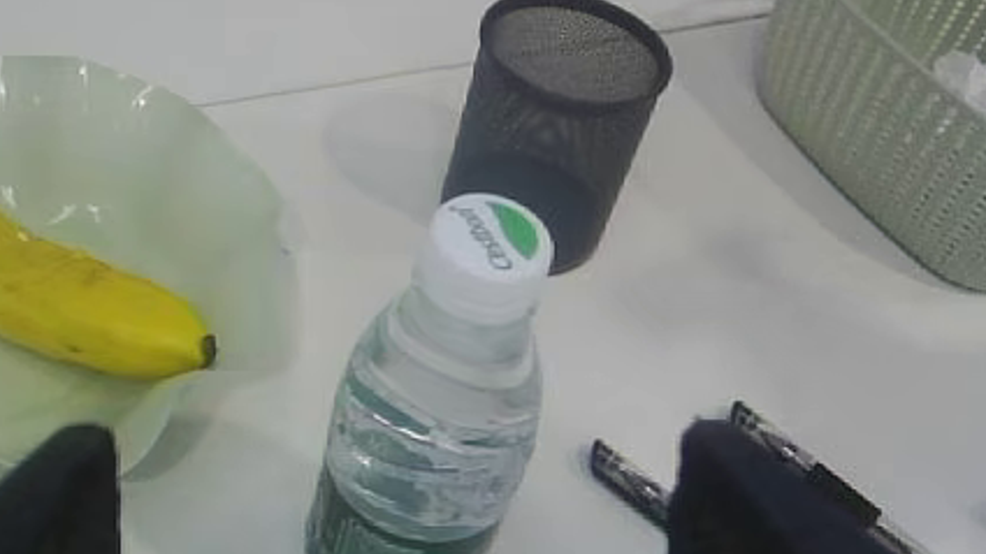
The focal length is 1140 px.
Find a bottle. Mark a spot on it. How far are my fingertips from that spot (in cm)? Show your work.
Where the fingertips would meet: at (398, 505), depth ≈ 12.0 cm
Bottle: at (432, 427), depth ≈ 30.1 cm
Ahead = object depth - fingertip depth = 30.1 - 12.0 = 18.1 cm
Right of the fingertips ≈ 1.3 cm
Down from the fingertips ≈ 2.7 cm
Total distance = sqrt(ahead^2 + right^2 + down^2) = sqrt(18.1^2 + 1.3^2 + 2.7^2) = 18.3 cm
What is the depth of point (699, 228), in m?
0.569
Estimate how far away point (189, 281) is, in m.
0.459
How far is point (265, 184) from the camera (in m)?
0.462
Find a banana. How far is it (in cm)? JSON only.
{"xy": [45, 297], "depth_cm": 42.2}
